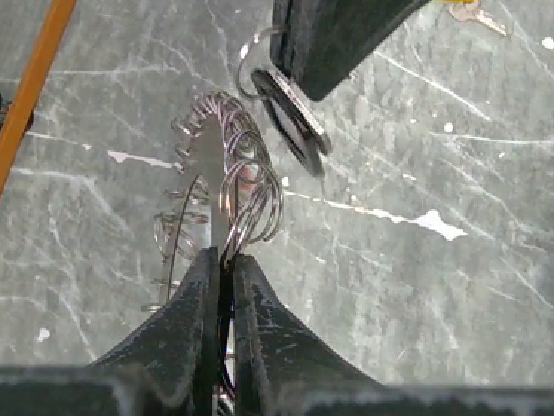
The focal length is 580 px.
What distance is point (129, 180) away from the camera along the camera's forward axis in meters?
0.54

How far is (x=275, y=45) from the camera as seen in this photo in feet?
0.41

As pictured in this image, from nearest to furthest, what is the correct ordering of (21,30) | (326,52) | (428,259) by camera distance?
(326,52)
(428,259)
(21,30)

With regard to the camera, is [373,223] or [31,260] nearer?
[373,223]

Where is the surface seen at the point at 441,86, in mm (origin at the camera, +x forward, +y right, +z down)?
(498, 138, -102)

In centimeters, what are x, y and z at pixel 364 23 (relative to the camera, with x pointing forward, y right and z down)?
(12.1, 1.8, -3.8)

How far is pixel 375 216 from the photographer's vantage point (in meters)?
0.48

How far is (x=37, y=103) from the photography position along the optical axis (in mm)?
576

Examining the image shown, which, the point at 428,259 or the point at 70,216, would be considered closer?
the point at 428,259

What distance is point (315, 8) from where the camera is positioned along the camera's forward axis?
0.370ft

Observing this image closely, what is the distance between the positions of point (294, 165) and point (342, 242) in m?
0.08

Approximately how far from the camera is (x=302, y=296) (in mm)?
482

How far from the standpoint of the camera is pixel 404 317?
1.520 feet

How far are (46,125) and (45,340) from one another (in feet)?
0.69

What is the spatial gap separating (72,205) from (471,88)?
0.37m

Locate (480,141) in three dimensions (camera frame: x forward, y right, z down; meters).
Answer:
(0.481, 0.164, -0.054)

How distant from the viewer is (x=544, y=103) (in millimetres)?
479

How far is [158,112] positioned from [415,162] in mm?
240

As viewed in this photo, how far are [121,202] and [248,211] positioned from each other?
406 millimetres

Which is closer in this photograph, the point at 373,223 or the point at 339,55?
the point at 339,55

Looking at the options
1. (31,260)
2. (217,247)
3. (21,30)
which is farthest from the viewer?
(21,30)

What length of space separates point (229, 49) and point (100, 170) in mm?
168

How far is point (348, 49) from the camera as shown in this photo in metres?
0.12
